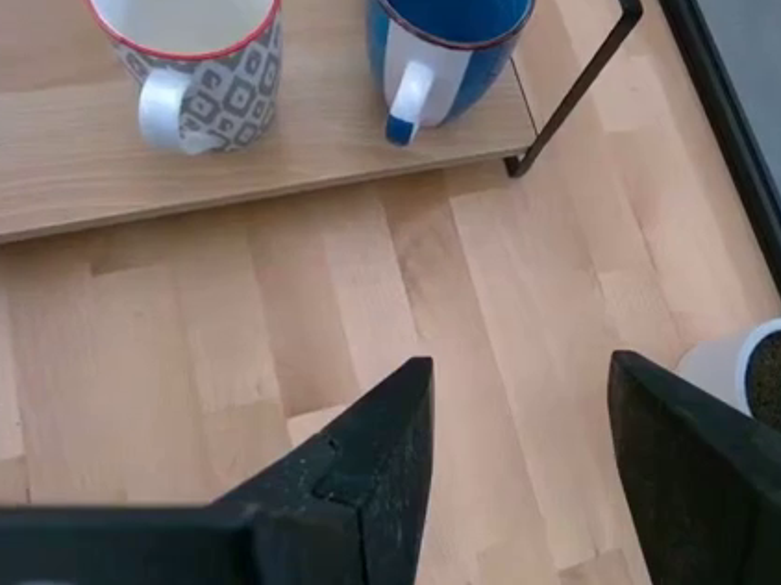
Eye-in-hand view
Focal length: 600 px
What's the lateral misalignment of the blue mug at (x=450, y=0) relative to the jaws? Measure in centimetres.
left: 1.8 cm

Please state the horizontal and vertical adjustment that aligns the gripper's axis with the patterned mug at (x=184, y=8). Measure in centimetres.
left: 14.0 cm, then up: 7.9 cm

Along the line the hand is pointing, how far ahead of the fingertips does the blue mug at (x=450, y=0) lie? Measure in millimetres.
around 287 mm

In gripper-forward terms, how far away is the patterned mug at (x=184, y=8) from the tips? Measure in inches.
around 8.2 in

